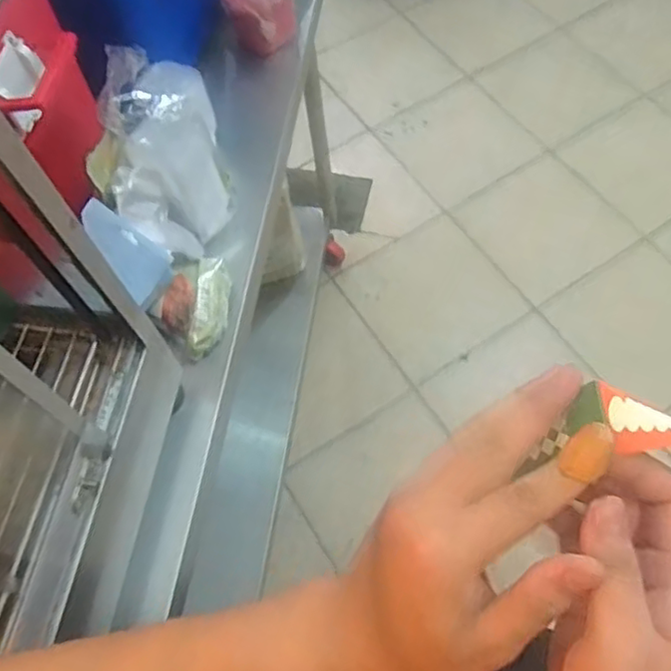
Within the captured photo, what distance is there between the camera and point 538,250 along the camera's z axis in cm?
175.2

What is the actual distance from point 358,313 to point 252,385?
0.46 metres

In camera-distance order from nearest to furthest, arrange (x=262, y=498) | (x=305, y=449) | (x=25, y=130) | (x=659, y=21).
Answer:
(x=25, y=130)
(x=262, y=498)
(x=305, y=449)
(x=659, y=21)

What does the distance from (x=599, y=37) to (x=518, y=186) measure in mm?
843

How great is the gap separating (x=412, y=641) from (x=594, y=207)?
1.72 meters

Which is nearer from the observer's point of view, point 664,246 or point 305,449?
point 305,449

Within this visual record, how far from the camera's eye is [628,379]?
1549mm

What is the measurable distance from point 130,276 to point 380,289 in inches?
43.61

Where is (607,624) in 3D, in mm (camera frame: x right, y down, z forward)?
(110, 117, 263)

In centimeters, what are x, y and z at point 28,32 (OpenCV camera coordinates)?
(-32.5, -32.1, 69.3)

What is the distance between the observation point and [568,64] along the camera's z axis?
7.472ft

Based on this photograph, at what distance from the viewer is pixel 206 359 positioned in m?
0.82

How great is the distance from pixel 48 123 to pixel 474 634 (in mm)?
713

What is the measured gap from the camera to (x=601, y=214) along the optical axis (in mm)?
1798

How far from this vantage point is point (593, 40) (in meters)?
2.24

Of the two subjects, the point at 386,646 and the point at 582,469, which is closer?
the point at 582,469

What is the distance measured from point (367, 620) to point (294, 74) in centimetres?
89.8

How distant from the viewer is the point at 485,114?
2.05m

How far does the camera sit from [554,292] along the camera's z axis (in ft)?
5.56

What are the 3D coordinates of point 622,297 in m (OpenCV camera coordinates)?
(0.729, -0.096, 1.630)

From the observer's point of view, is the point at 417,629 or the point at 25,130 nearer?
the point at 417,629

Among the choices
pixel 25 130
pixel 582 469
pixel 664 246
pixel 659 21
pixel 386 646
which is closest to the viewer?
pixel 582 469

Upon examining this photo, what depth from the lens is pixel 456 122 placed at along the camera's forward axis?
2071 millimetres
